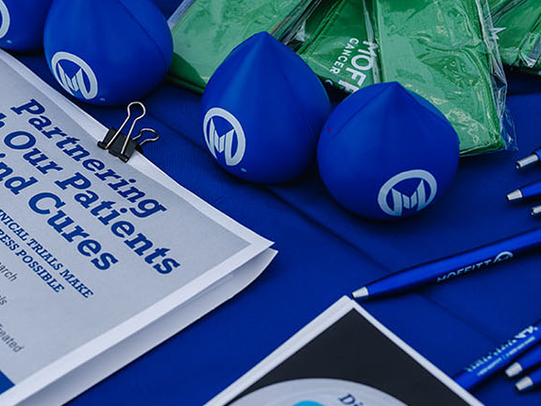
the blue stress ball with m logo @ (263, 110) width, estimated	3 inches
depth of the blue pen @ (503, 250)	26 inches
